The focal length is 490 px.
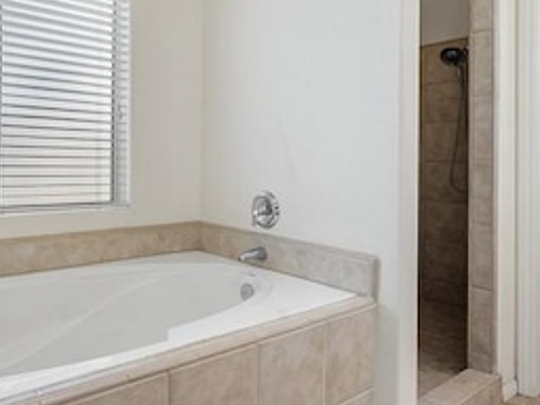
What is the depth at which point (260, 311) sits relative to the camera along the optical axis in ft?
5.02

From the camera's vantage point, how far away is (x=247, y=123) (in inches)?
86.7

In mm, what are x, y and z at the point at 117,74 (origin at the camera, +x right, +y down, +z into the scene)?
(-733, -605, 2149)

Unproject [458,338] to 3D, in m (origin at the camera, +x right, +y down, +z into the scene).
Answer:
(1.02, 0.74, 2.99)

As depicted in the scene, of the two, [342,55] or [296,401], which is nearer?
[296,401]

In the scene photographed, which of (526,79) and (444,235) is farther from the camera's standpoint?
(444,235)

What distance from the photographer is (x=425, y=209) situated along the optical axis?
381 centimetres

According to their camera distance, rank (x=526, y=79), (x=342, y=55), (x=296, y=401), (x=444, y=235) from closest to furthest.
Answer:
(x=296, y=401) → (x=342, y=55) → (x=526, y=79) → (x=444, y=235)

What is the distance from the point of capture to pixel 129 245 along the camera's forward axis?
2.20m

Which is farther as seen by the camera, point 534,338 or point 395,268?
point 534,338

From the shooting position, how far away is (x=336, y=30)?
1804 mm

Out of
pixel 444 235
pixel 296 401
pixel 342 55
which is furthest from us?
pixel 444 235

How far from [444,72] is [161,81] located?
228 centimetres

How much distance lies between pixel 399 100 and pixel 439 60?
2.28m

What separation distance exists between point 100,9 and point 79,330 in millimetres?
1388

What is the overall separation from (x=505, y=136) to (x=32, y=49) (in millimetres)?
2068

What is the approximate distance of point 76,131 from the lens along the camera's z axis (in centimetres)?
203

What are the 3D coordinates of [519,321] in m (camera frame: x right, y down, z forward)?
(1.08, 0.51, 2.40)

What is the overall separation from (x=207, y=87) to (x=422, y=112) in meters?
2.00

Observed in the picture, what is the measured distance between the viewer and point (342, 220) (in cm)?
184

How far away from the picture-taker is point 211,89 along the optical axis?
2396 millimetres

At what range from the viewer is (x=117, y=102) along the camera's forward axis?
217 centimetres

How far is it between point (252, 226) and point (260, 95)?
0.59 m
